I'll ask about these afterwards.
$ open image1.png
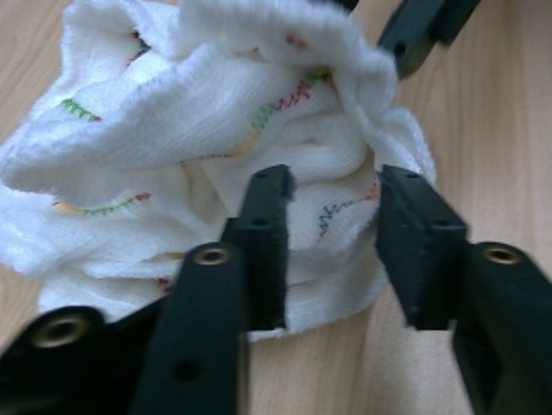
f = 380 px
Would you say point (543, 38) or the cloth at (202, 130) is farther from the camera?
point (543, 38)

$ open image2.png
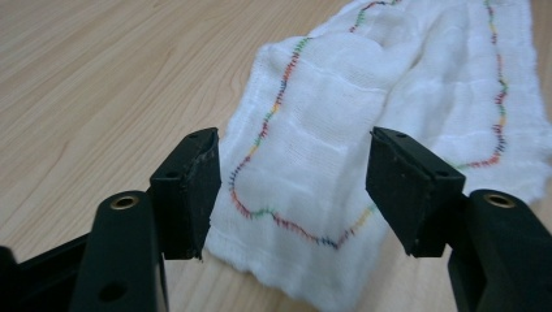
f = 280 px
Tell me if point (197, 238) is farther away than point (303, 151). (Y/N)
N

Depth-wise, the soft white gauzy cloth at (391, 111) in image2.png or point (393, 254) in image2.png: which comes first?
point (393, 254) in image2.png

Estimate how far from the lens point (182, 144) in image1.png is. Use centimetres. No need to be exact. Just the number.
11

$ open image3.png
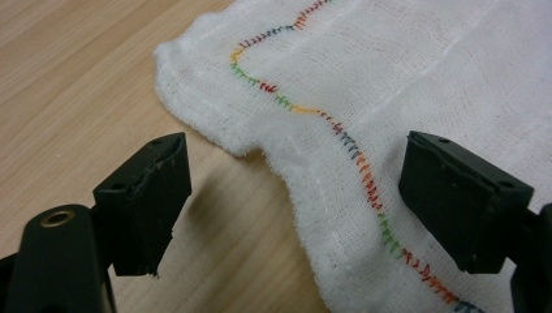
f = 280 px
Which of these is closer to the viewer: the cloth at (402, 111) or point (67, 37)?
cloth at (402, 111)

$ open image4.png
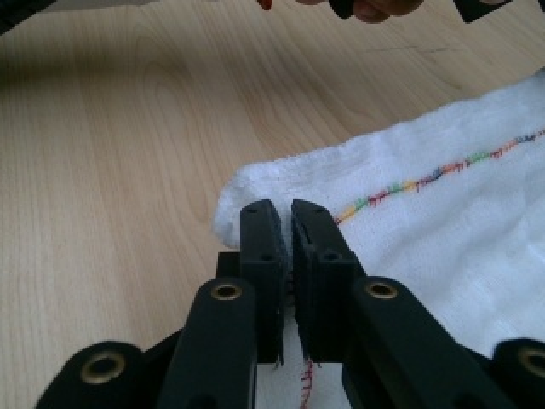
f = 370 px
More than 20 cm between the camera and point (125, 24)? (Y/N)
Y

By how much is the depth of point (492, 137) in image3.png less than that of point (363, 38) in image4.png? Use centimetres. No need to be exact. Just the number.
21

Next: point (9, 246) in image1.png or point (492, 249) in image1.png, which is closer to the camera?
point (492, 249) in image1.png

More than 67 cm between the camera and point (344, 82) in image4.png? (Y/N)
N

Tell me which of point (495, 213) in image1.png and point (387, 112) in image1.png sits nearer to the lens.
point (387, 112) in image1.png

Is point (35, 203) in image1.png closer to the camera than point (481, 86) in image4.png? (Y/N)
Y

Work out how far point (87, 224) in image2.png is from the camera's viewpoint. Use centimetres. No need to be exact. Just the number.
17

